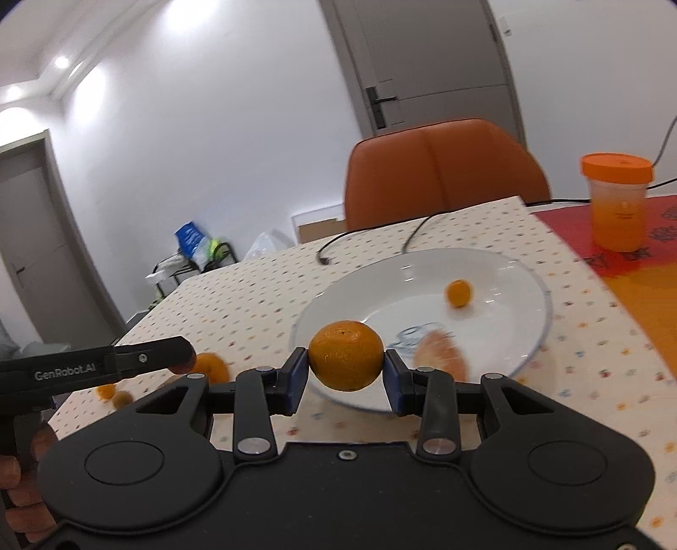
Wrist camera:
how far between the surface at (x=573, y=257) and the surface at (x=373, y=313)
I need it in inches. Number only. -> 9.3
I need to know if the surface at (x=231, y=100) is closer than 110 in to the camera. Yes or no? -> Yes
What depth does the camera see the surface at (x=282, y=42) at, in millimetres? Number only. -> 1370
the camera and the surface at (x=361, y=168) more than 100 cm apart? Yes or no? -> No
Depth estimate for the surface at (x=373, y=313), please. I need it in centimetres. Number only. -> 30.9
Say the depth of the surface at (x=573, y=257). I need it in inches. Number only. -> 11.3
